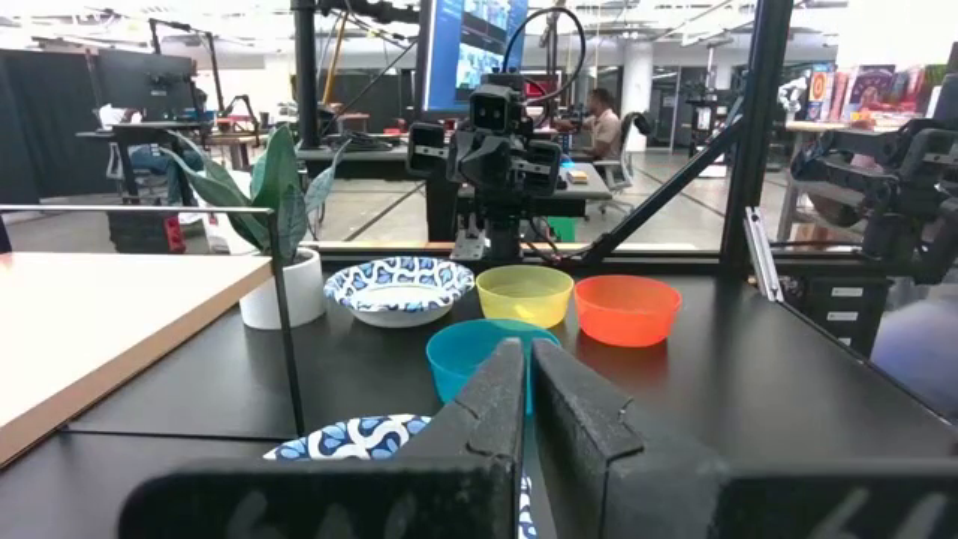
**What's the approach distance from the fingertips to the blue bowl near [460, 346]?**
0.316 m

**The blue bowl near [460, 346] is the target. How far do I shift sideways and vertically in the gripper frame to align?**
0.033 m left, 0.168 m down

